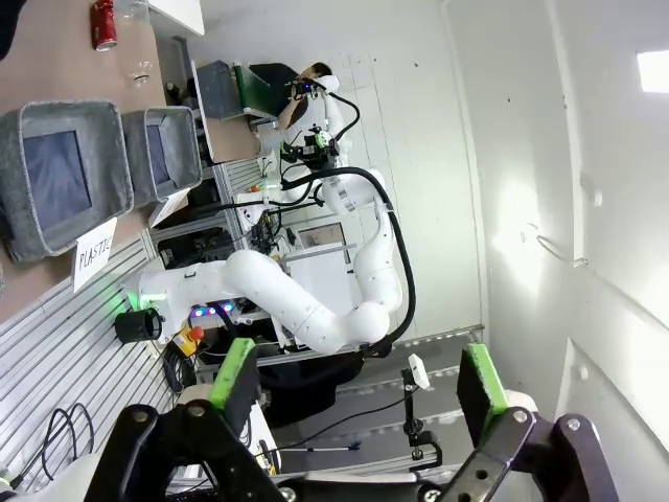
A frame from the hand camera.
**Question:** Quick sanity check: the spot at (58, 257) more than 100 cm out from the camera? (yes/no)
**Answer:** No.

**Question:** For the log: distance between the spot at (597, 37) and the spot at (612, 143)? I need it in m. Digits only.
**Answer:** 0.516

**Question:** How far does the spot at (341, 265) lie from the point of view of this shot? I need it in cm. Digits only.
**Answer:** 214.8

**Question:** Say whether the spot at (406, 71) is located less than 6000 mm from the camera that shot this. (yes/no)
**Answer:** Yes.

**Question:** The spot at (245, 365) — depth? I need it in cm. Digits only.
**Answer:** 12.2

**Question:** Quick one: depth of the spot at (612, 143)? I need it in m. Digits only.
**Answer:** 1.392

